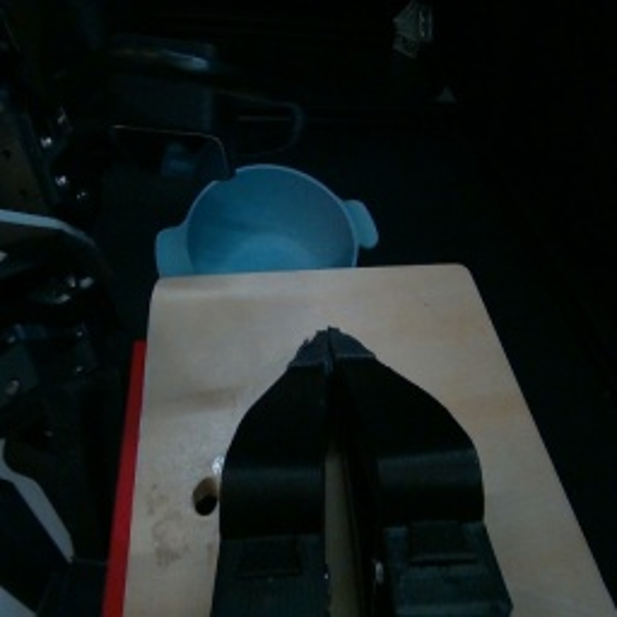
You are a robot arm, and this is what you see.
### From this vantage point, how far off is point (408, 394)? [centimeters]
Roughly 9.4 centimeters

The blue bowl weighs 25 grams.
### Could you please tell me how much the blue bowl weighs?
The blue bowl weighs 25 grams.

### Point (394, 290) nearer to the lens than point (259, 589)? Return a boolean.
False

### What's the distance from my viewpoint to the point at (422, 365)? [centimeters]
Roughly 16.1 centimeters

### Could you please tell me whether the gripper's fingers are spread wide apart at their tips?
No, the tips are together.

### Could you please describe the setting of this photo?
It is a dimly lit, cluttered area with dark surroundings and dark equipment along the left side.

### Which one is more in the foreground, point (413, 495) or point (331, 343)?
Point (413, 495)

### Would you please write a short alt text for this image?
A black two-fingered gripper reaches over a pale wooden board towards a blue bowl in a dark space.

